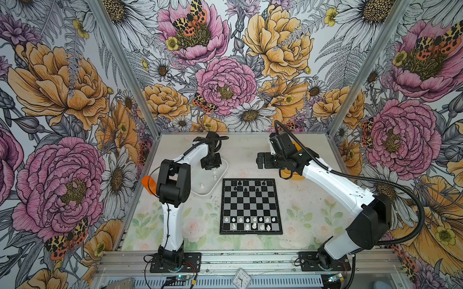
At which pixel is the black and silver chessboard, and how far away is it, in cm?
(254, 208), 88.8 cm
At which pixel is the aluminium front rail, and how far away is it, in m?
(273, 262), 0.766 m
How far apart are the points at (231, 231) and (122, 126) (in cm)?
73.8
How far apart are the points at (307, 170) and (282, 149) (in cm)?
12.2
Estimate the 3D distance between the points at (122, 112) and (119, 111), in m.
0.015
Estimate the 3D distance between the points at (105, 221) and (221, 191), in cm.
52.4
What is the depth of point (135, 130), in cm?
103.2
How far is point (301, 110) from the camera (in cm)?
116.0
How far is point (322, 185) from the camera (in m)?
0.531
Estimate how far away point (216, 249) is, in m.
0.788
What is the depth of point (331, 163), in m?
1.122
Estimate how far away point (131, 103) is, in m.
1.002
